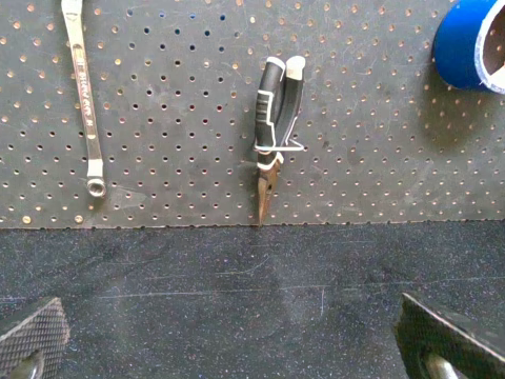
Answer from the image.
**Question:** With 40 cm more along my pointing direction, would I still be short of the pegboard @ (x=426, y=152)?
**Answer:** no

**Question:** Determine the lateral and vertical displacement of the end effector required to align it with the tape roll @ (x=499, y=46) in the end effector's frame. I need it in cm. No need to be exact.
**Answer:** The in-plane displacement from the gripper axis to the tape roll @ (x=499, y=46) amounts to 24 cm to the right and 5 cm up.

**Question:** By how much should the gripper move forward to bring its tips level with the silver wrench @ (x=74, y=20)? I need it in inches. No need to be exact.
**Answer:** 8 in more.

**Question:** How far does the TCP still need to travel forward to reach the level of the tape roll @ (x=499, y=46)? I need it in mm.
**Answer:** It's 287 mm.

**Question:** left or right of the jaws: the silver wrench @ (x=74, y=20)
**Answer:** The answer is left.

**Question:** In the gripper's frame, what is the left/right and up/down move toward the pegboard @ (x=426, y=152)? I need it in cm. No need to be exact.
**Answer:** To line the gripper up with the pegboard @ (x=426, y=152) in its own frame, it should move 20 cm to the right and 5 cm down.

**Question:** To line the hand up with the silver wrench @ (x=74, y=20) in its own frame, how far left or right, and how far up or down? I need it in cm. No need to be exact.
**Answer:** Aligning the claw with the silver wrench @ (x=74, y=20) in the gripper's frame takes 13 cm to the left and 7 cm up.

